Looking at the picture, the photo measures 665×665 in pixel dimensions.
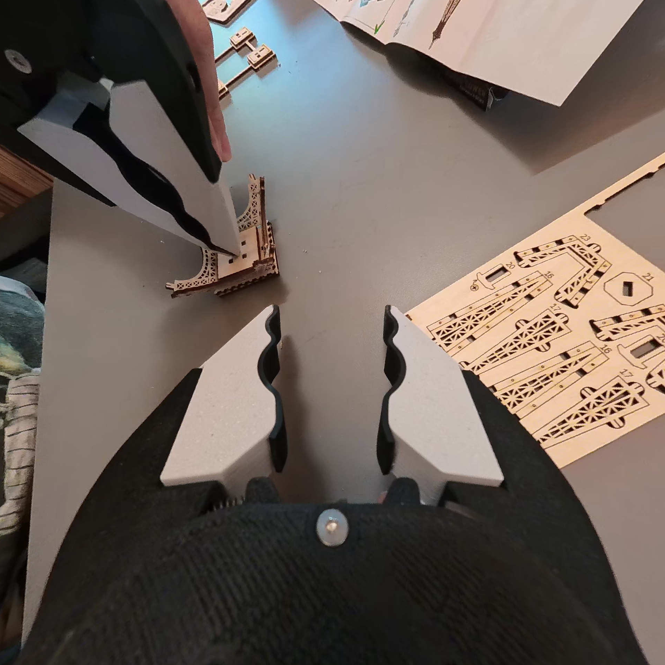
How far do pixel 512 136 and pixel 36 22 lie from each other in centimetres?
21.8

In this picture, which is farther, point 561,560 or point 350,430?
point 350,430

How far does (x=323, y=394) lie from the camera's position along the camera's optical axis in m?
0.16

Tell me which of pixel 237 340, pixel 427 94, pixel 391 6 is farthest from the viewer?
pixel 391 6

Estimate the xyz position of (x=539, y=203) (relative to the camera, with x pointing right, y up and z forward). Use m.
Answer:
(0.113, 0.070, 0.154)

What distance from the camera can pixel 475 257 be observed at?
0.15m

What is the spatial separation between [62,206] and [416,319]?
41.2 cm

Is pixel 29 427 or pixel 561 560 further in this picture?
pixel 29 427

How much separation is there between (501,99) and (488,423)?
0.716ft

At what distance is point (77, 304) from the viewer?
25.0 centimetres

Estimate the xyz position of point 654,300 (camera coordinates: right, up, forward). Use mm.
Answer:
(140, 14, 122)

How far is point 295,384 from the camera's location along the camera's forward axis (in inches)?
6.42

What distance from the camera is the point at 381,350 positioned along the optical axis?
0.15m

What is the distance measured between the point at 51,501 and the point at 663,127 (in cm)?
42.4

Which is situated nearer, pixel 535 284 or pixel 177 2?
pixel 177 2

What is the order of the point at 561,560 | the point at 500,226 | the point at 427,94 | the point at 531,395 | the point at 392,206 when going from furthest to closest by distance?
the point at 427,94, the point at 392,206, the point at 500,226, the point at 531,395, the point at 561,560

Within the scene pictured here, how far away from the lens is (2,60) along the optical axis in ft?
0.29

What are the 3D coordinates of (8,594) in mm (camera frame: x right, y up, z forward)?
(-270, -218, 232)

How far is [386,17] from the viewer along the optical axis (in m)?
0.23

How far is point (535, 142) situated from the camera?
0.545ft

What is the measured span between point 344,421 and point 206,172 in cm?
13.7

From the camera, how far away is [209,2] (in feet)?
1.22

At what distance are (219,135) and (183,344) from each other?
13.2 cm
